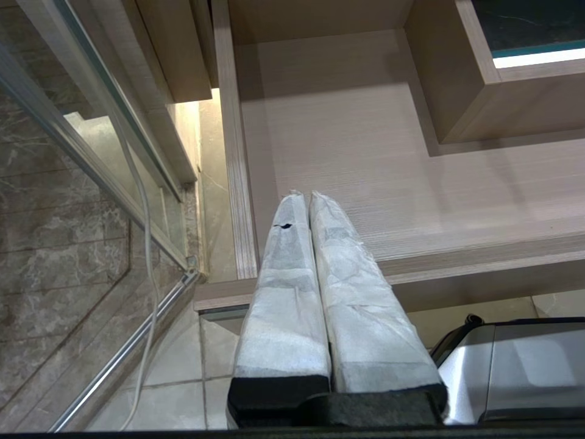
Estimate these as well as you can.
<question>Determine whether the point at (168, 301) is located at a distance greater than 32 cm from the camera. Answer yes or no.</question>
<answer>Yes</answer>
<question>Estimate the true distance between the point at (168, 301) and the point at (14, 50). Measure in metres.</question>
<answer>Approx. 0.461 m</answer>
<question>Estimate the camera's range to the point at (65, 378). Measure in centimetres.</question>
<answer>Approx. 58.0 cm</answer>
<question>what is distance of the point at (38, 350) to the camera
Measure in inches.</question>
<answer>Approx. 23.3 in</answer>
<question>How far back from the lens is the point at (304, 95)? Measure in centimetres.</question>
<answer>Approx. 52.8 cm</answer>
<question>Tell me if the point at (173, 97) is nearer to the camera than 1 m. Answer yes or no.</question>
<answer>Yes</answer>
